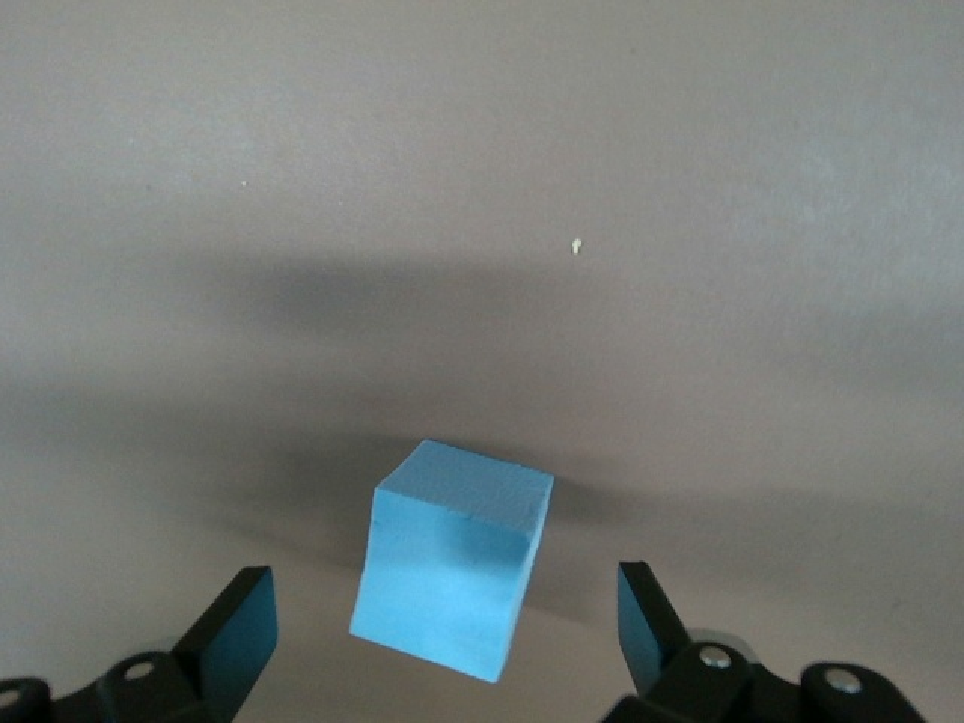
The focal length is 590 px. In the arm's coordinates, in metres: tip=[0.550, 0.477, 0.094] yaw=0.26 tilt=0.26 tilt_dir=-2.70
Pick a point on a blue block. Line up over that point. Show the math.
Blue block: at (457, 515)
Spot straight below the gripper: (478, 524)
Offset right in the picture ≈ -0.007 m
Offset up in the picture ≈ 0.003 m
Picture right, in the arm's axes = (cos(yaw), sin(yaw)) = (cos(0.26), sin(0.26)) = (0.966, 0.257)
Picture up, in the arm's axes = (-sin(yaw), cos(yaw)) = (-0.257, 0.966)
Move = offset right * picture right + offset up * picture up = -0.007 * (0.966, 0.257) + 0.003 * (-0.257, 0.966) = (-0.008, 0.001) m
Goal = tip + move = (0.550, 0.477) + (-0.008, 0.001) = (0.542, 0.478) m
Distance to move = sqrt((-0.008)^2 + 0.001^2) = 0.008 m
Lined up before moving (within 0.02 m)? 0.008 < 0.02, so yes
